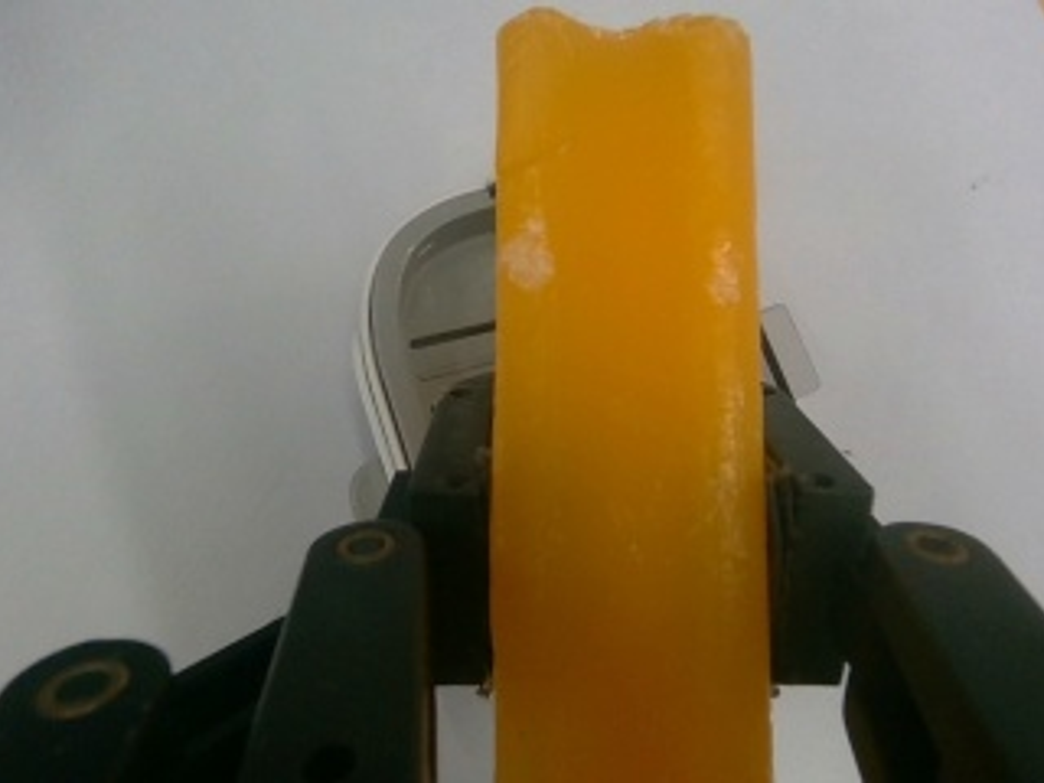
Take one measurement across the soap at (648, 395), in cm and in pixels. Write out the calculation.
True size ~ 2.9 cm
Edge pixels: (492, 399), (757, 393)
Size in pixels = sqrt((757 - 492)**2 + (399 - 393)**2) = 265 px
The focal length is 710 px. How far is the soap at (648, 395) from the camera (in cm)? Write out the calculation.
Depth = focal length * true size / size in pixels = 710 * 2.9 / 265 = 7.8 cm
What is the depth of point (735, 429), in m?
0.075
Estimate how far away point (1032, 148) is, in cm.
23.0
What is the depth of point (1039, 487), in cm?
20.9
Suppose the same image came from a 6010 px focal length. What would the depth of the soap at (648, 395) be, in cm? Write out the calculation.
Depth = focal length * true size / size in pixels = 6010 * 2.9 / 265 = 65.8 cm
